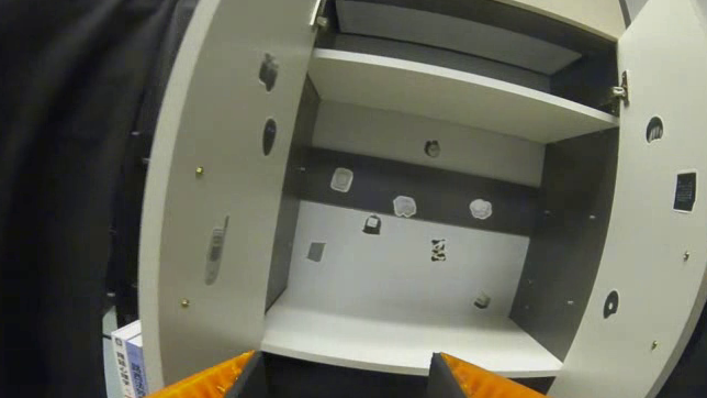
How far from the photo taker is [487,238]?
25.74 inches

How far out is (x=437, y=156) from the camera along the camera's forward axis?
0.671m

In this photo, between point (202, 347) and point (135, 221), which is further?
point (135, 221)

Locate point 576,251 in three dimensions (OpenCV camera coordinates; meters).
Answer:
(0.350, 0.090, 0.464)

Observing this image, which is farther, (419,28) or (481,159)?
(481,159)

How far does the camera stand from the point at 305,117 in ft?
1.784

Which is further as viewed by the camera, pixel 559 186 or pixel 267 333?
pixel 559 186

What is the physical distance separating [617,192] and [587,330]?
8.45 inches

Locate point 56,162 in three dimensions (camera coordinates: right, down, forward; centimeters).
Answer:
(-52.9, -7.9, 45.8)

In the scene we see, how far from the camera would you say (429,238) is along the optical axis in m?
0.661

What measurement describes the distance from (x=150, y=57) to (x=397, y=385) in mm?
928

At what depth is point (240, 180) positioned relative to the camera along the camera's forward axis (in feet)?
0.888

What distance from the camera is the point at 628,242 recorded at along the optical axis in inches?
13.27

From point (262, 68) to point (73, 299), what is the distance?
66.2 centimetres

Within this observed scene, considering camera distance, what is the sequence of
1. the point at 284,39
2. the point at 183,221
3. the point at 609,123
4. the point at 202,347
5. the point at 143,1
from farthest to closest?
1. the point at 143,1
2. the point at 609,123
3. the point at 284,39
4. the point at 202,347
5. the point at 183,221

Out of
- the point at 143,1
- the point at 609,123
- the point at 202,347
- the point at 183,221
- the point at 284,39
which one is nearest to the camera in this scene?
the point at 183,221

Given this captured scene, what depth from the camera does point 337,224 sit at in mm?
673

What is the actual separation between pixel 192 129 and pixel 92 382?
0.837m

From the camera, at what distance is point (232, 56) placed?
8.01 inches

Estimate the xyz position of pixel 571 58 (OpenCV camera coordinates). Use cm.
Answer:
(41.5, -30.6, 52.7)

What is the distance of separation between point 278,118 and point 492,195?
48.4cm

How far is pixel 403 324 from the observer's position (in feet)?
1.782

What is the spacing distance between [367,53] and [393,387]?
0.760 meters
